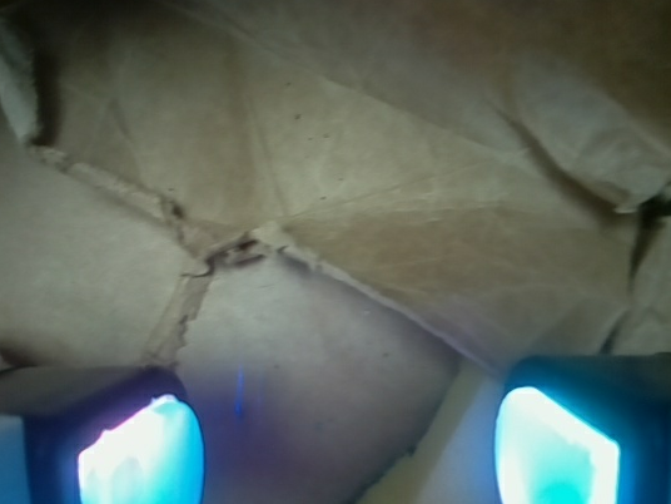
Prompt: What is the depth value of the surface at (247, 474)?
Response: 0.082 m

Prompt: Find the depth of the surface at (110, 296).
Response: 0.088 m

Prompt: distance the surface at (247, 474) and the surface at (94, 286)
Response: 0.051 m

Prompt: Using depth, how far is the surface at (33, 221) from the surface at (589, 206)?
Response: 0.130 m

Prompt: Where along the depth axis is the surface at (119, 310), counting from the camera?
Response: 0.088 m

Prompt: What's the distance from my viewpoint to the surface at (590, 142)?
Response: 0.088 m

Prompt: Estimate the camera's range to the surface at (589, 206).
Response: 0.096 m

